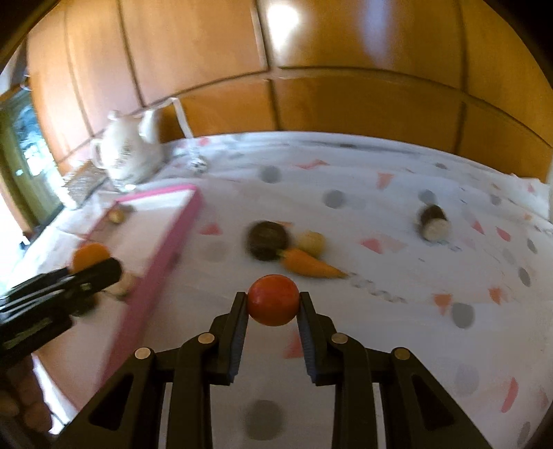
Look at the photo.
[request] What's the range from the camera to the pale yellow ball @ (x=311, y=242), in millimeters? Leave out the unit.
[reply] 192
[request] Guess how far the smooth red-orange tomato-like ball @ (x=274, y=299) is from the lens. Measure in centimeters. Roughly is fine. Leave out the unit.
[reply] 10
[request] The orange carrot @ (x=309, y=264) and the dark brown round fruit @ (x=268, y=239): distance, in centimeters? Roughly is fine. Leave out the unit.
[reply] 5
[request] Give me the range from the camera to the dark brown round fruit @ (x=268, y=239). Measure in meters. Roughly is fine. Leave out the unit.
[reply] 0.20
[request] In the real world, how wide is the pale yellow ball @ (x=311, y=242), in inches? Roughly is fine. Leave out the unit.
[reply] 1
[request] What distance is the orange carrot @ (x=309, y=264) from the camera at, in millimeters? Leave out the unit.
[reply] 180
